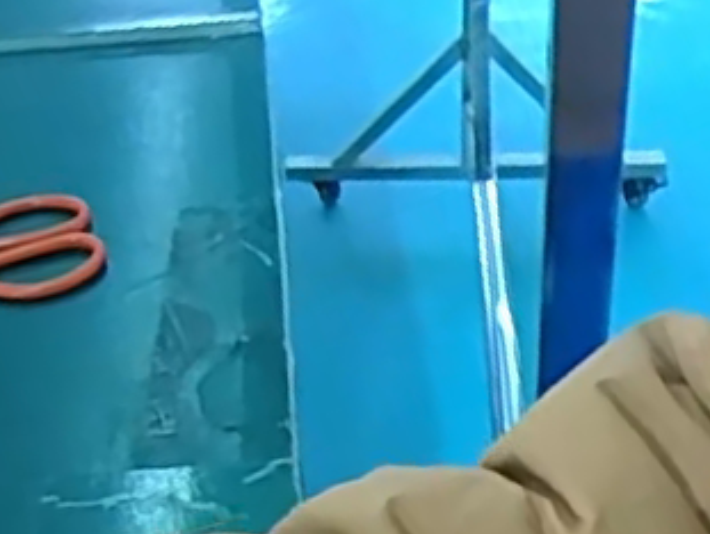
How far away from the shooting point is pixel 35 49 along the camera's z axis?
2.701 feet

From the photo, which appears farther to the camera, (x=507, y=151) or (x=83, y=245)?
(x=507, y=151)

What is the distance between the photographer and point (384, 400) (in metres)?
1.997

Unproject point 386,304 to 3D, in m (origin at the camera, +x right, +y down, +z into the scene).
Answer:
(0.049, 0.058, 1.995)

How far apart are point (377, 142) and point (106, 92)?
1.214 meters

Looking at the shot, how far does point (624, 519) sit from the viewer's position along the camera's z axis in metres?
0.273

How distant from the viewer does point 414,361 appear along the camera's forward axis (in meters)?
2.000

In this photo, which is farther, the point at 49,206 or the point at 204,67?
the point at 204,67

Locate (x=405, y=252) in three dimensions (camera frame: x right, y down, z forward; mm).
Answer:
(77, -23, 1998)

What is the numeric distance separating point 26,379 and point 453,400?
4.835ft

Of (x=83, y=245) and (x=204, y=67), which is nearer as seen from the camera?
(x=83, y=245)

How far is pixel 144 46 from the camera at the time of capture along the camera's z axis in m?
0.814

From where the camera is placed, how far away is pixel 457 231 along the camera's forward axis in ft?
6.528

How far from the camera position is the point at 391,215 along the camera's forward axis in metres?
1.998

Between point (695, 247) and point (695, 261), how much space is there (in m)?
0.026

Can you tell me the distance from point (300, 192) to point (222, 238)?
4.444 feet

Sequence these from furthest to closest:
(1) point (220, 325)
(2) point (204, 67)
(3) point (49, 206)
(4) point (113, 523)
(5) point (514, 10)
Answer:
(5) point (514, 10) > (2) point (204, 67) > (3) point (49, 206) > (1) point (220, 325) > (4) point (113, 523)

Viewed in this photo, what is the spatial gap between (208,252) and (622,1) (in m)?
0.228

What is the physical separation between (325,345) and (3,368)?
56.70 inches

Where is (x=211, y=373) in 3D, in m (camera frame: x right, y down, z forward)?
(-0.062, 0.046, 0.554)

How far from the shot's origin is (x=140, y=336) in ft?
1.888

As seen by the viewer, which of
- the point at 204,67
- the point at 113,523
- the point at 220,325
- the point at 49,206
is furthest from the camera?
the point at 204,67

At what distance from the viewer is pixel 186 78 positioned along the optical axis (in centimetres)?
79.3
